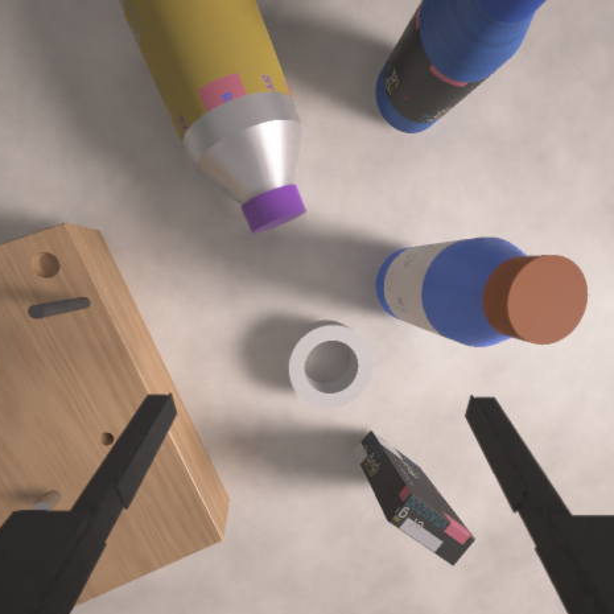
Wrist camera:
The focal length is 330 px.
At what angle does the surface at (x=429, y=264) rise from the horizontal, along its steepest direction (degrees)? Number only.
90
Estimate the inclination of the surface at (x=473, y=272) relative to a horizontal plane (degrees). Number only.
63
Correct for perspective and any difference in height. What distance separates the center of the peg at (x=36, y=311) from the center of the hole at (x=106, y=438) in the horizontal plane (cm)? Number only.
6.8
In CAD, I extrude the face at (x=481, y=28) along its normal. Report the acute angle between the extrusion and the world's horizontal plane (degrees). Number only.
25
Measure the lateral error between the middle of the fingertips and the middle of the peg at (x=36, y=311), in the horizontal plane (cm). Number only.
10.7
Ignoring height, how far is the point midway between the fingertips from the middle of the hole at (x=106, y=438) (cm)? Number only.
10.5
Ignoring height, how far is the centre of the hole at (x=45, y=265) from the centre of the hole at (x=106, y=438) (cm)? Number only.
8.7
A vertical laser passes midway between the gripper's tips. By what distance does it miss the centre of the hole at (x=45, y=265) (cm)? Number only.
12.6
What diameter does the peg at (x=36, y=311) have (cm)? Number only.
0.5
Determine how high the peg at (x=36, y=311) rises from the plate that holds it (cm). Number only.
3.3
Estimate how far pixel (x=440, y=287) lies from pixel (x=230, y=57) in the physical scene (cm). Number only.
12.3
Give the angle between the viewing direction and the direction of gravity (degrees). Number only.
10
